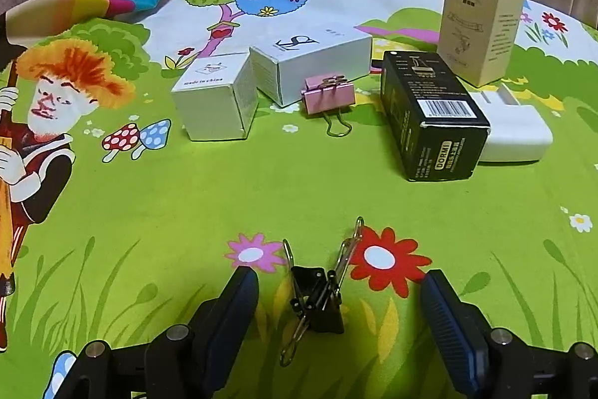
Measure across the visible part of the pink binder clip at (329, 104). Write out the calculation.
True size ≈ 3.1 cm
Opposite edges: (305, 104), (352, 104)
Apparent size = 352 - 305 = 47 px
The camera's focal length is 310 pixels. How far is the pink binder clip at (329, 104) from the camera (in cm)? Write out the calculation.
Distance = focal length * true size / apparent size = 310 * 3.1 / 47 = 20.4 cm
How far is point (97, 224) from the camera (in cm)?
13.9
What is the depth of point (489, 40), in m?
0.20
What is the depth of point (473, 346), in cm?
6.9
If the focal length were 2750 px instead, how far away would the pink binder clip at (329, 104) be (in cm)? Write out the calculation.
Distance = focal length * true size / apparent size = 2750 * 3.1 / 47 = 181.4 cm
